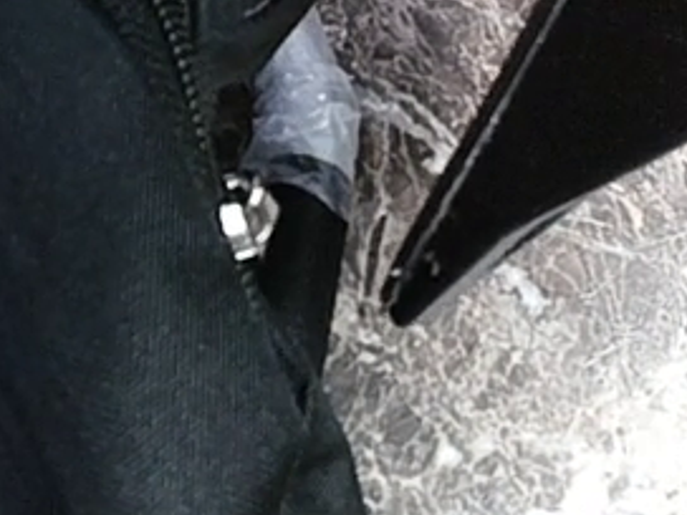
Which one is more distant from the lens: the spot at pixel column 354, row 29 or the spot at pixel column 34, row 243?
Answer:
the spot at pixel column 354, row 29
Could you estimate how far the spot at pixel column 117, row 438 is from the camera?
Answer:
approximately 3.2 in
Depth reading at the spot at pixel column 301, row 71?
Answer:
approximately 6.3 in
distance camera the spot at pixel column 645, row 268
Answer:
approximately 7.2 in
